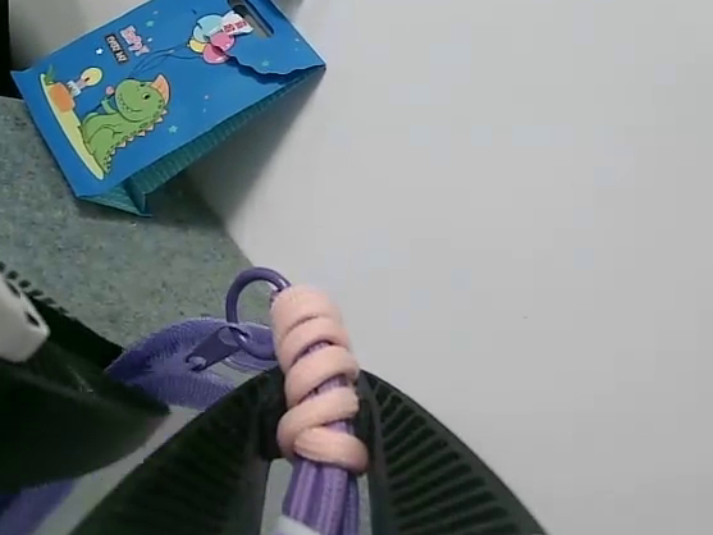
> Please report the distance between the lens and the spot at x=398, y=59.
about 551 millimetres
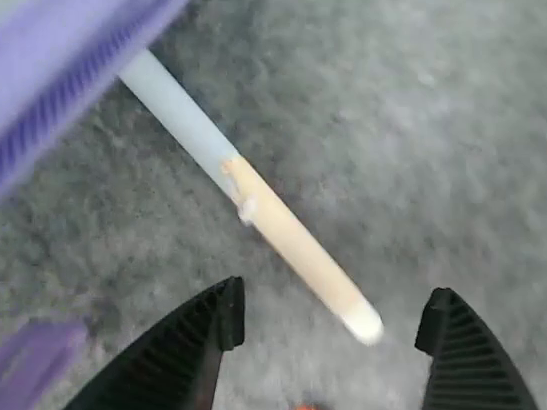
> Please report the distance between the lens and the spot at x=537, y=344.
about 177 millimetres
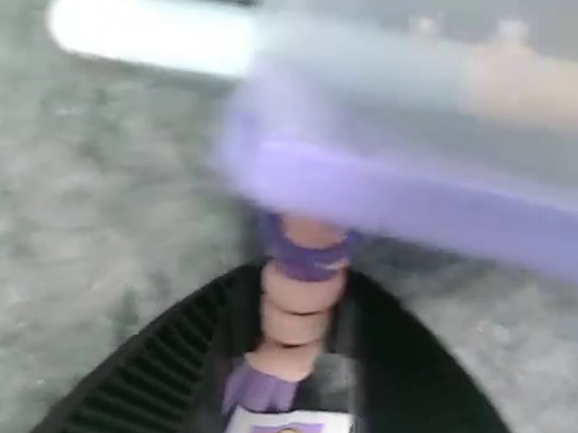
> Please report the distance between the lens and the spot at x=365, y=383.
about 95 millimetres
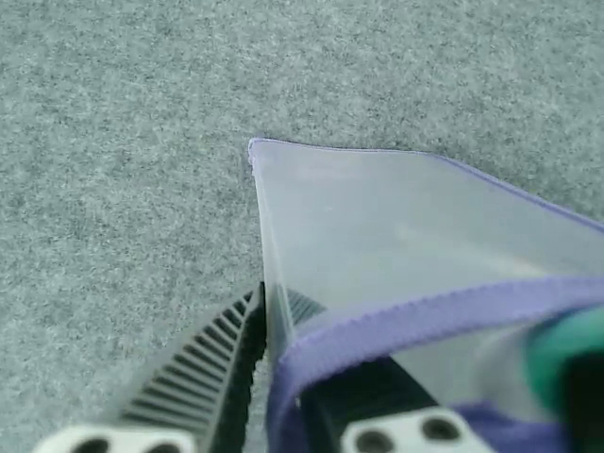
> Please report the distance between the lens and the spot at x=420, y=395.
about 84 millimetres
